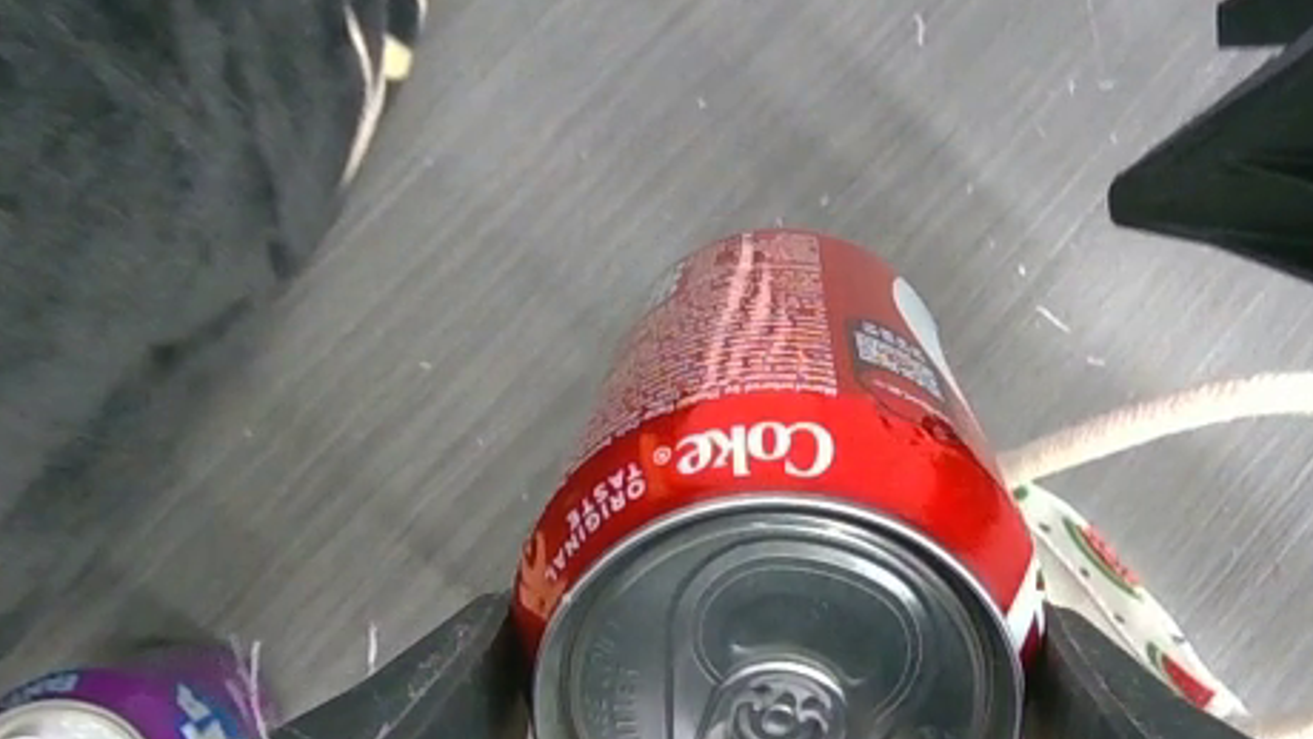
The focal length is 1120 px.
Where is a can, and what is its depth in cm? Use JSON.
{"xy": [774, 603], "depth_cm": 12.0}
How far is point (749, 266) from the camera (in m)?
0.176
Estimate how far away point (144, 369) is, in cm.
28.3
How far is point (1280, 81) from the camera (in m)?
0.232
